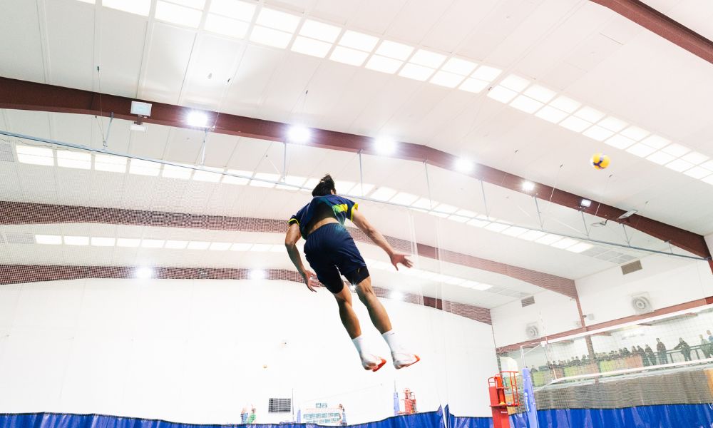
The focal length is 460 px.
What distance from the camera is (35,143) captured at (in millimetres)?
7988

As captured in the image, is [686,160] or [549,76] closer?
[549,76]

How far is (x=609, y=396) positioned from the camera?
13.1 metres

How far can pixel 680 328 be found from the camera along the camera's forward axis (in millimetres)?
10898

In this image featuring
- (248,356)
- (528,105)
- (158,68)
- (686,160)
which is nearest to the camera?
(158,68)

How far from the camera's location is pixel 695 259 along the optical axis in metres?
13.8

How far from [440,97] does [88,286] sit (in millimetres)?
9354

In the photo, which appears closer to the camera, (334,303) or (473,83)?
(473,83)

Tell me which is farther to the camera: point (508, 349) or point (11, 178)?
point (508, 349)

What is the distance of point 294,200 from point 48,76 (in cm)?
545

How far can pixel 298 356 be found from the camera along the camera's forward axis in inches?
542

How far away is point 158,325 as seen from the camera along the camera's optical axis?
1198cm

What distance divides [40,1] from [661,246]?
1571 cm

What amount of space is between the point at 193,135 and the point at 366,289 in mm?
7368

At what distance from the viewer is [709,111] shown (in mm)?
8906

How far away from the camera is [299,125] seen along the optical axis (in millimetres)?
9047

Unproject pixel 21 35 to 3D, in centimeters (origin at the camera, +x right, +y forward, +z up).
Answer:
(-479, 656, 255)

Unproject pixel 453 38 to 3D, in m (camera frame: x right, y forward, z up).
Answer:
(1.56, 7.38, 2.81)

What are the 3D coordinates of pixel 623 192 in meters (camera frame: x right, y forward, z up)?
(6.83, 11.74, 0.56)

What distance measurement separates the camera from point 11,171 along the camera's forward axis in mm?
8031

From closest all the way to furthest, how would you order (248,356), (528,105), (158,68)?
(158,68), (528,105), (248,356)

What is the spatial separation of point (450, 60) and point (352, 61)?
1655 millimetres

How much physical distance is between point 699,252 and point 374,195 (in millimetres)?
10251
